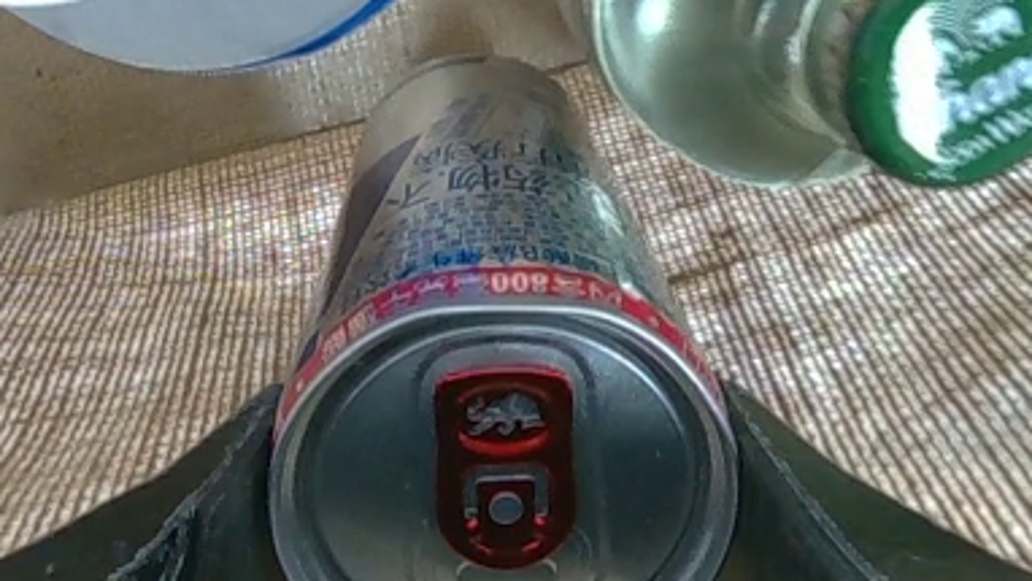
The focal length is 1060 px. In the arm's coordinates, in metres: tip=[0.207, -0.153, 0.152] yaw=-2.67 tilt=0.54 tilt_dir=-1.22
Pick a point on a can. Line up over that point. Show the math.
Can: at (506, 468)
Spot straight below the gripper: (506, 409)
Gap right in the picture ≈ -0.002 m
Gap up in the picture ≈ 0.010 m, after correcting for the viewing angle (in raw pixels, the point is below the landing spot)
Picture right, in the arm's axes = (cos(yaw), sin(yaw)) = (cos(-2.67), sin(-2.67)) = (-0.891, -0.454)
Picture up, in the arm's axes = (-sin(yaw), cos(yaw)) = (0.454, -0.891)
Move = gap right · picture right + gap up · picture up = -0.002 · (-0.891, -0.454) + 0.010 · (0.454, -0.891) = (0.006, -0.008) m
New position = tip + move = (0.207, -0.153) + (0.006, -0.008) = (0.213, -0.161) m
Length of the move = √(0.006² + (-0.008)²) = 0.010 m
Lined up before moving (within 0.02 m)? 0.010 < 0.02, so yes
